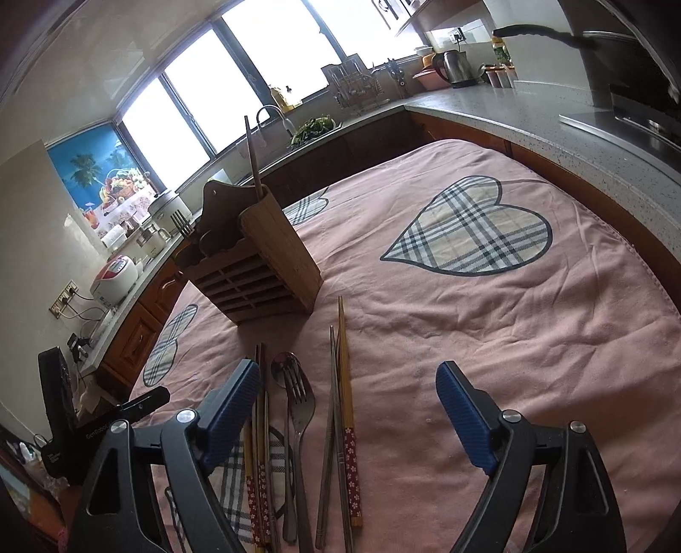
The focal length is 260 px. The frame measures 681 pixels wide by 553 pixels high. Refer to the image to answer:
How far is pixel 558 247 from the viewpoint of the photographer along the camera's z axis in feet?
0.612

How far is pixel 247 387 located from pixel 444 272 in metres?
0.211

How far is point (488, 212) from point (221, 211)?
32.7cm

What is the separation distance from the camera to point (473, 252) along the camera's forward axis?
0.243m

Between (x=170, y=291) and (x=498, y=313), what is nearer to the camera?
(x=498, y=313)

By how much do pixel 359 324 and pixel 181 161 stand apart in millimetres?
2548

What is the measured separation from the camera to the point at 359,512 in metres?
0.129

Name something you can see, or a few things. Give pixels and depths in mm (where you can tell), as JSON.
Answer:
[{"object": "fork", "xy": [182, 223]}, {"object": "wooden utensil holder", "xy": [260, 264], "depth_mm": 263}, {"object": "spoon", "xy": [279, 364], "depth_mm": 248}]

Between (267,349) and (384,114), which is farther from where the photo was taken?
(384,114)

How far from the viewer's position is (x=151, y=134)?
1.617 m

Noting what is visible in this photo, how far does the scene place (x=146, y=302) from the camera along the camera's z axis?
1.010 meters

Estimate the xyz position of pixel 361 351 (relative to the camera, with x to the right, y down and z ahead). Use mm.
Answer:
(14, 53, 231)

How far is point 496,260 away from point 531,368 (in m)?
0.118

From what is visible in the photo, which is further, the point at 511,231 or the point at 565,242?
the point at 511,231

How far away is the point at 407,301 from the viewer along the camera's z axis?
0.813 feet

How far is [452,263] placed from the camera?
0.250m

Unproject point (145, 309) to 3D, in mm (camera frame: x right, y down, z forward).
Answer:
(-973, 83, 998)

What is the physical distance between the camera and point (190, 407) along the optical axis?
27.7 cm
